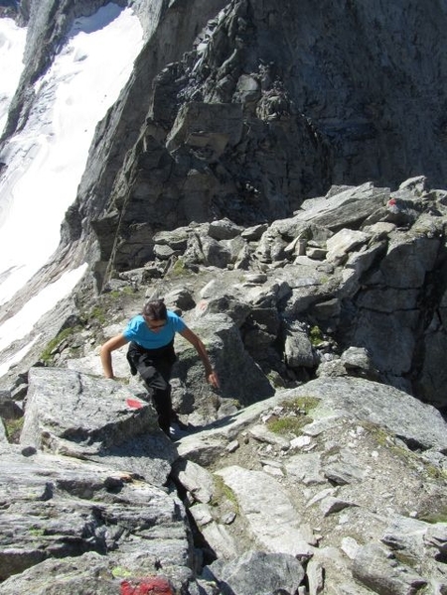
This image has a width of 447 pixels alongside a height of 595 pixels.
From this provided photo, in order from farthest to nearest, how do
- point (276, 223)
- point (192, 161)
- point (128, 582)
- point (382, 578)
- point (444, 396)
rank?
point (192, 161) → point (276, 223) → point (444, 396) → point (382, 578) → point (128, 582)

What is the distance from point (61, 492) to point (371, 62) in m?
59.2

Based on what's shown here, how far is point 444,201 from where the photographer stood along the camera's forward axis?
22.6 metres

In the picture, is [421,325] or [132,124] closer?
[421,325]

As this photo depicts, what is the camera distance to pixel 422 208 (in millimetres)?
21141

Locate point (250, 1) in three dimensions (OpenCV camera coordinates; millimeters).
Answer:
(2088, -22670, 55031)

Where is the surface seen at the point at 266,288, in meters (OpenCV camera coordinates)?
(0.93, -0.20, 15.45)

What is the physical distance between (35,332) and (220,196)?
13475 millimetres

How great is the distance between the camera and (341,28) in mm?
60094

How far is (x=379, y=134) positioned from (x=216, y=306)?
46.1 m

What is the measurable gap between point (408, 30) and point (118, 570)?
66.2 meters

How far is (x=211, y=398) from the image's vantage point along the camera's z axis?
1114 cm

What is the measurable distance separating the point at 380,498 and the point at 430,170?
5361cm

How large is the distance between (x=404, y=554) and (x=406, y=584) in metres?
0.38

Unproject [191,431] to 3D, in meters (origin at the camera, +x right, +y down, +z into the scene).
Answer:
(-0.44, 1.82, 9.73)

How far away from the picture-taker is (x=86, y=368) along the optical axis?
11930mm

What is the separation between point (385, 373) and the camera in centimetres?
1711

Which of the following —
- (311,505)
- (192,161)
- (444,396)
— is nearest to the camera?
(311,505)

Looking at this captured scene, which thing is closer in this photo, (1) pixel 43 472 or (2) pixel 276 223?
(1) pixel 43 472

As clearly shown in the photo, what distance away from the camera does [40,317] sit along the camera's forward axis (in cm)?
4862

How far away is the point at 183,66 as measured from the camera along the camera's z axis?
53.7 metres

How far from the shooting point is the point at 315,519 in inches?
288

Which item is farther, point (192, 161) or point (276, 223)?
point (192, 161)
